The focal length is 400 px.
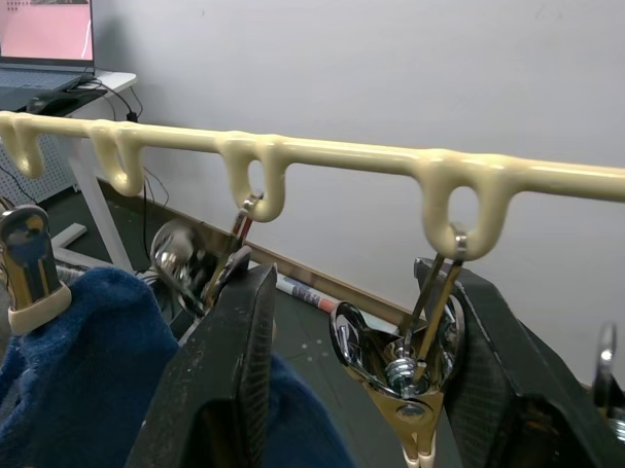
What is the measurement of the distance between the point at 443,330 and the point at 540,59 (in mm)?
732

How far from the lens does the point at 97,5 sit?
104.5 centimetres

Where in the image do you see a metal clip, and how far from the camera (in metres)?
(400, 386), 0.083 metres

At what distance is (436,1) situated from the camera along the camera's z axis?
26.69 inches

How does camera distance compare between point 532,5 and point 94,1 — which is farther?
point 94,1

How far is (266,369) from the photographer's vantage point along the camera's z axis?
8.1 cm

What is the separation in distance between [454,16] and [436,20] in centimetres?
3.1

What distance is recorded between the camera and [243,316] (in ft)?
0.243

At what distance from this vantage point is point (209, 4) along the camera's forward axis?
875 mm

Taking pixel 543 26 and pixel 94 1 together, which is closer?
pixel 543 26

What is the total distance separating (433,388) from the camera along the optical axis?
79 millimetres

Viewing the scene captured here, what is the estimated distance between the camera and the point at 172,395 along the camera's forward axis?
61mm

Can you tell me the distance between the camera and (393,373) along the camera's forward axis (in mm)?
83

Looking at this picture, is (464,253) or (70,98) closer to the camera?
(464,253)

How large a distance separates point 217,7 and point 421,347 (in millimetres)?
971

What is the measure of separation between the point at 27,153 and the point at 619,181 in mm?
136

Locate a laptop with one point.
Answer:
(39, 36)

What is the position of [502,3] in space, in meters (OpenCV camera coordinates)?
(0.305, -0.369, 0.634)

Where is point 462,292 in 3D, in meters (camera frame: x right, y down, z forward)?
(0.029, 0.011, 0.077)
